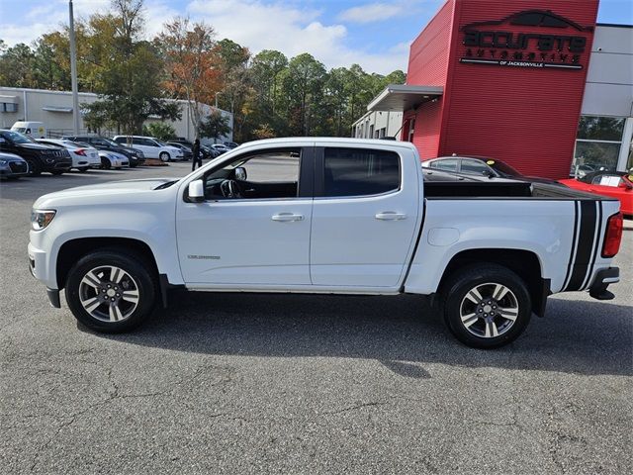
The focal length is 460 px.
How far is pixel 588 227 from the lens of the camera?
156 inches

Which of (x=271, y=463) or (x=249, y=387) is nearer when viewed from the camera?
(x=271, y=463)

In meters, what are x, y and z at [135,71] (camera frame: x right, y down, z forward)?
(-14.59, -13.39, 37.12)

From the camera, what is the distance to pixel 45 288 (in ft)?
17.7

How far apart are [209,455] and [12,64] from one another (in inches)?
3478

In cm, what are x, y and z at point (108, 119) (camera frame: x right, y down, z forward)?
(-1834, -1041, 4047)

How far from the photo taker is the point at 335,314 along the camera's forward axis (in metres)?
4.97

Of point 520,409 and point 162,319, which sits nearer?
point 520,409

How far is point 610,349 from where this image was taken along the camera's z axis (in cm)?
435

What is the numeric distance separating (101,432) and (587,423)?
323cm

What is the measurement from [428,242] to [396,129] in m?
36.0

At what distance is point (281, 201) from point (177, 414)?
193 centimetres

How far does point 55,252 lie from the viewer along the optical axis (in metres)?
4.16

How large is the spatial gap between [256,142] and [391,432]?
2757mm

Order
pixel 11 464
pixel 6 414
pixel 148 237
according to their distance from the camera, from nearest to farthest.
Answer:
pixel 11 464 < pixel 6 414 < pixel 148 237

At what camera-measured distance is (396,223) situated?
159 inches

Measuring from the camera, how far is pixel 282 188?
17.3ft

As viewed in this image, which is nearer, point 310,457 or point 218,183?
point 310,457

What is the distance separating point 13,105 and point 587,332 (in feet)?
181

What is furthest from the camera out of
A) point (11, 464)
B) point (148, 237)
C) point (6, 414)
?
point (148, 237)

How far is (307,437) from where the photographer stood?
9.47ft

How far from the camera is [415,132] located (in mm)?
24500

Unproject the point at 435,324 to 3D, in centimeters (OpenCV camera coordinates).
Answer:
(125, 91, 483)
